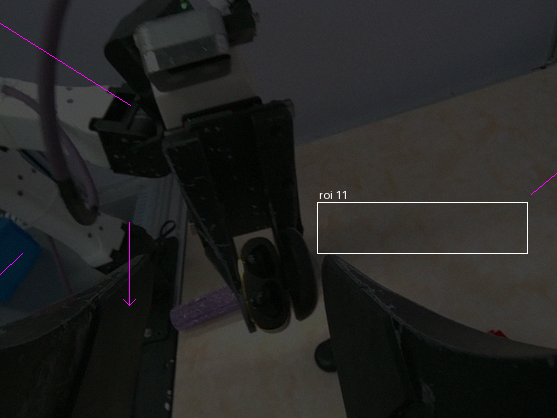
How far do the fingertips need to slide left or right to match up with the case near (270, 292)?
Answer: Right by 1.6cm.
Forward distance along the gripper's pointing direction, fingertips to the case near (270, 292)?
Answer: 1.8cm.
